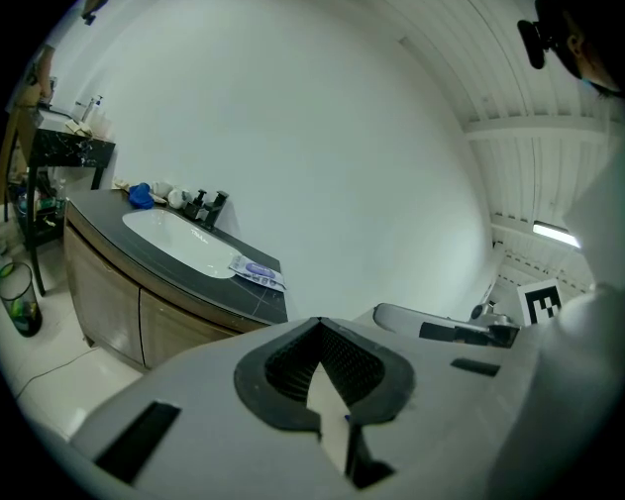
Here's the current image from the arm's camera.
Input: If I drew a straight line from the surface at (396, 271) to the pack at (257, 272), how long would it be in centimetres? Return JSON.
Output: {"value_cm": 102.8}
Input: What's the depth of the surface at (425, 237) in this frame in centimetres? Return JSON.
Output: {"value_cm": 103.2}
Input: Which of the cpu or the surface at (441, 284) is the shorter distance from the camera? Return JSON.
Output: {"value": null}
